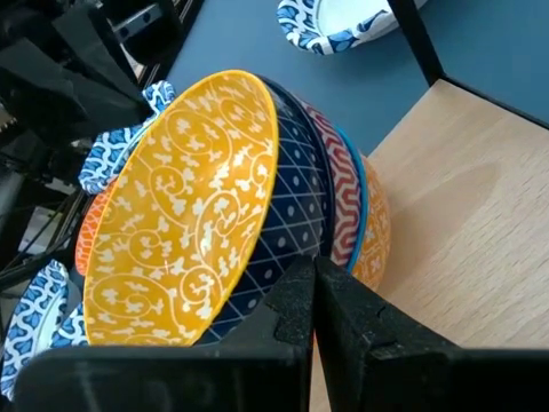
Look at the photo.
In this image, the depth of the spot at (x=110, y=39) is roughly 22 centimetres.
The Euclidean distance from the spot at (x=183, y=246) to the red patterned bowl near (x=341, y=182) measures 9 centimetres.
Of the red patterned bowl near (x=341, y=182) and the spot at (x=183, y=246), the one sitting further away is the spot at (x=183, y=246).
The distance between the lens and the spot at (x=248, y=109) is 15 centimetres.
